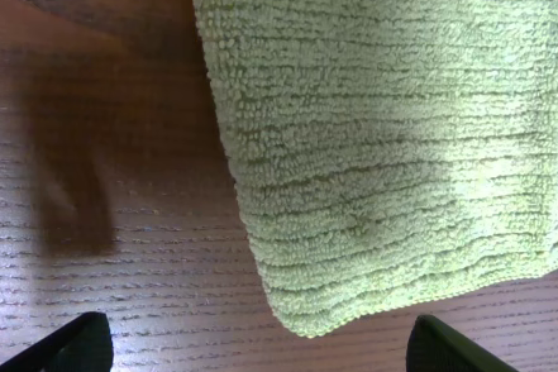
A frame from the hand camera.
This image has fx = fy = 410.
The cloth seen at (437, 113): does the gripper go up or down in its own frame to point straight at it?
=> Up
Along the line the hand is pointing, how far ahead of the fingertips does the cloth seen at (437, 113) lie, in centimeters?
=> About 6.3 centimeters
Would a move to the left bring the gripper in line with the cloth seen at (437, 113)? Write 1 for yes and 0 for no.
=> 0
